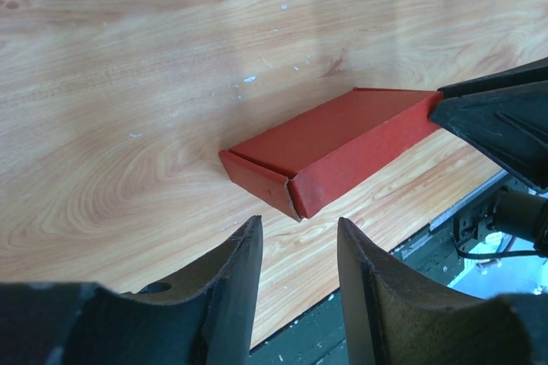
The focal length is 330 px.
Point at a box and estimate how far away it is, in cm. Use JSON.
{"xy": [304, 162], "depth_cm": 16.7}
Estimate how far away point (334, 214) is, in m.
0.299
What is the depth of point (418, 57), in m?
0.312
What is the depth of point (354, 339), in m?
0.097
